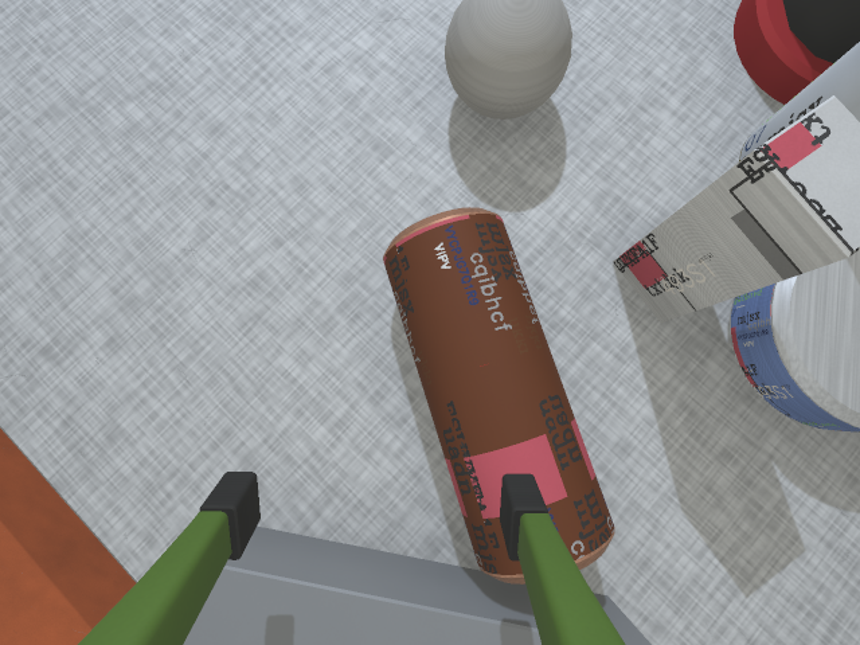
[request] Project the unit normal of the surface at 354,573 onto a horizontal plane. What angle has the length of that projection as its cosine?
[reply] 0°
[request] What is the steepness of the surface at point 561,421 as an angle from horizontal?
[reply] 41°
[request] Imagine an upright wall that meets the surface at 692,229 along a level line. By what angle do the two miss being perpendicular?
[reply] 90°
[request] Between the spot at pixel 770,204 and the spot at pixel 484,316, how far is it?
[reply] 89 mm
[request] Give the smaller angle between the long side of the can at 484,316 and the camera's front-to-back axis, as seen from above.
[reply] 14°
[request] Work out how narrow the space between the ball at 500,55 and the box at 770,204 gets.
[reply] 76 mm
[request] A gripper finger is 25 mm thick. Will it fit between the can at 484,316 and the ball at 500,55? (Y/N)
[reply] Y
